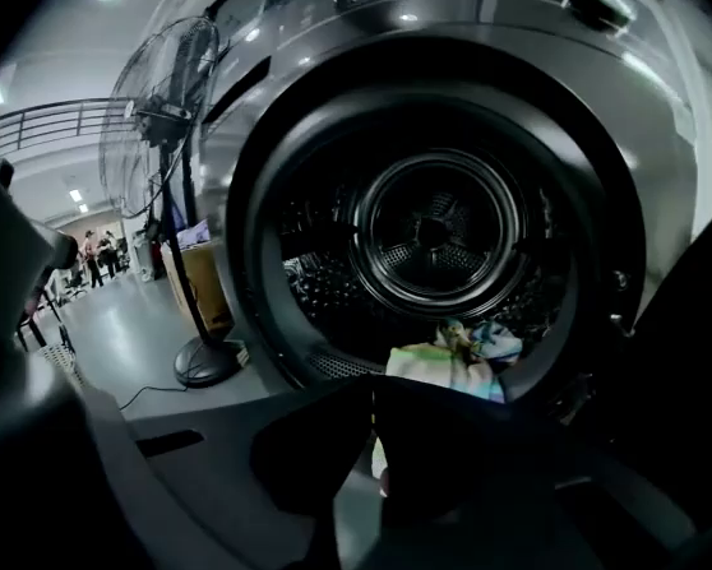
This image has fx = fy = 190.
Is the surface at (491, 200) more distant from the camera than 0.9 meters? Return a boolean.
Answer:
false
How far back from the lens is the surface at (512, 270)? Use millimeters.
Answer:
Around 465 millimeters.
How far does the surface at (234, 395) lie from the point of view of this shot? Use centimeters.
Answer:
It's about 63.0 centimeters away.
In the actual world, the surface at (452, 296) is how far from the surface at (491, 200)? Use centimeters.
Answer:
~32.3 centimeters
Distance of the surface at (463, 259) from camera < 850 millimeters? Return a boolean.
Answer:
true
